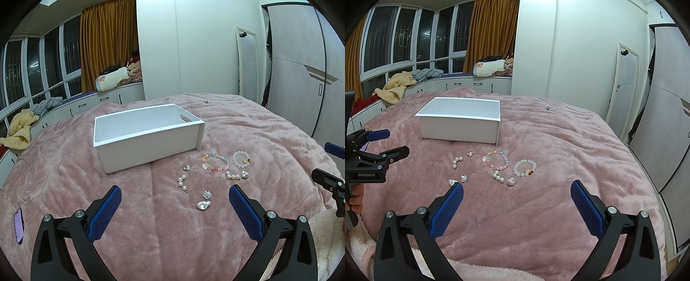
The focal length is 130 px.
nearer the camera? the spot at [484, 45] or the empty white box at [459, 127] Answer: the empty white box at [459, 127]
When you look at this photo, can you tell me which of the two, the spot at [593, 59] or the spot at [504, 32], is positioned farther away from the camera that took it? Answer: the spot at [504, 32]
Between the spot at [589, 138] and the spot at [507, 169], what's closest to the camera? Answer: the spot at [507, 169]
Which is closest to the camera between the spot at [430, 91] and the spot at [613, 175]? Answer: the spot at [613, 175]
Distance from the spot at [593, 59] to the empty white box at [459, 127], in centimeters? Answer: about 151 cm
